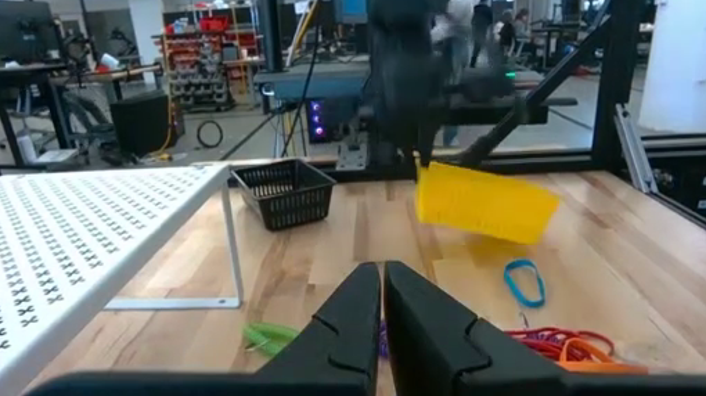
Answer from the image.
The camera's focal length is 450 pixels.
Imagine someone sliding the yellow basket near column 474, row 201 over to the white rack near column 22, row 251. Right or left, in the image? -> Left
The yellow basket near column 474, row 201 is staying where it is; to get the white rack near column 22, row 251 there, must it go farther from the camera or closer to it? -> Farther
